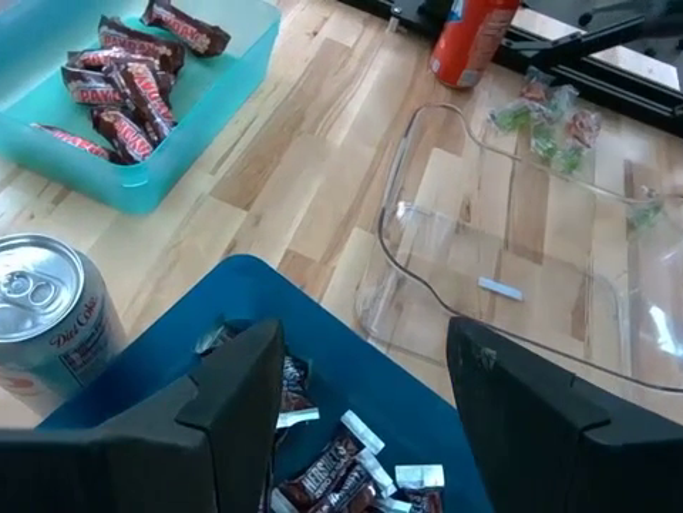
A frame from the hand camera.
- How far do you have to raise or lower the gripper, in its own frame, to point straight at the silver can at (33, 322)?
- It's 3.7 cm down.
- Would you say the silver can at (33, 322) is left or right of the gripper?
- That's left.
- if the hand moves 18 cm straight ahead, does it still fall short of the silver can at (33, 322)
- No.
